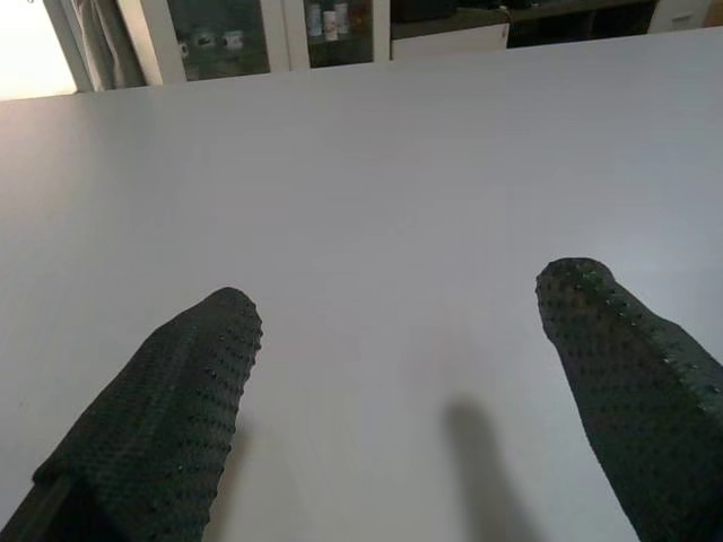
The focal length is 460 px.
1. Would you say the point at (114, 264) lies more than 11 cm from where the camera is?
yep
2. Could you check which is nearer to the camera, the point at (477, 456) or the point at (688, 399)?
the point at (688, 399)
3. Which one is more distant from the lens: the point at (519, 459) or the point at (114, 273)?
the point at (114, 273)
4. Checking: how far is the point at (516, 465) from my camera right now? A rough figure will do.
13 cm
